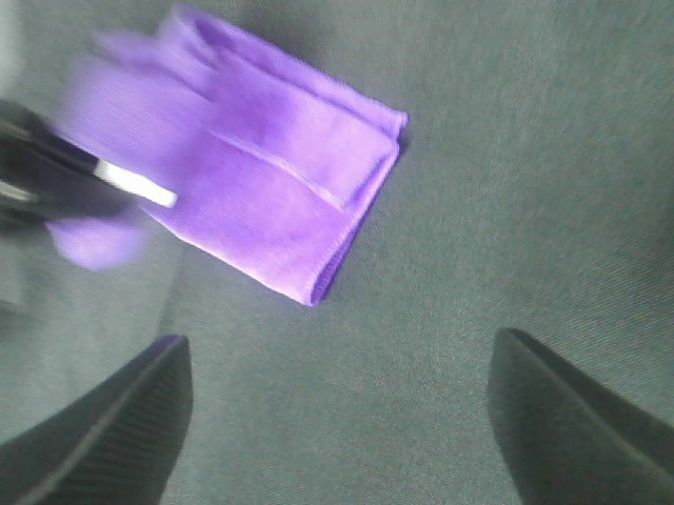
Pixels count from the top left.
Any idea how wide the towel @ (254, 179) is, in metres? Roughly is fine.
My estimate is 0.15 metres.
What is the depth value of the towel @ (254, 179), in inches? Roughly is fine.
15 inches or so.
